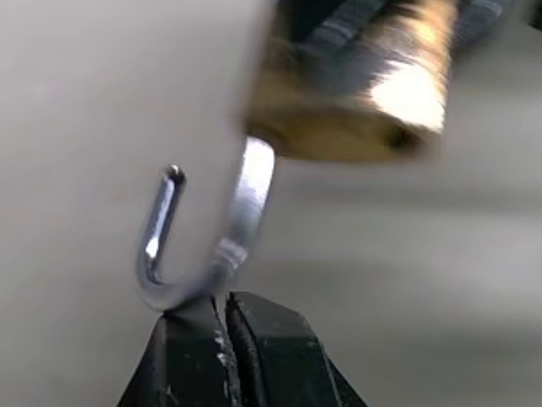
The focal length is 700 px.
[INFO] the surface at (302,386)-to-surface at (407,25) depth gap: 3.1 cm
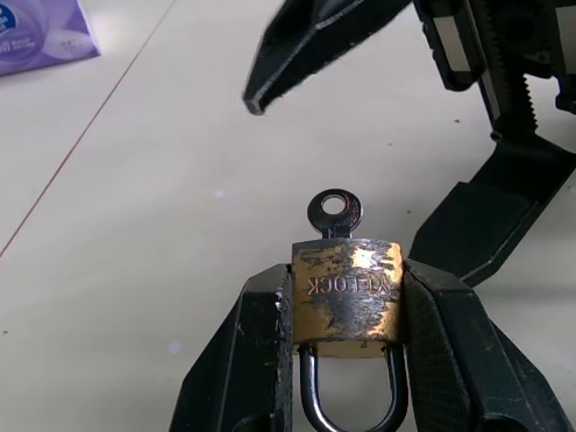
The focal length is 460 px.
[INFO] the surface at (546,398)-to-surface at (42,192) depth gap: 20.0 cm
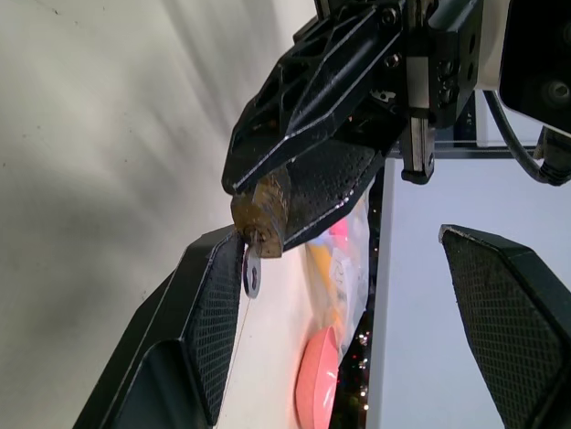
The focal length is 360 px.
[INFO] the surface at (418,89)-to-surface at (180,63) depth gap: 4.3 cm
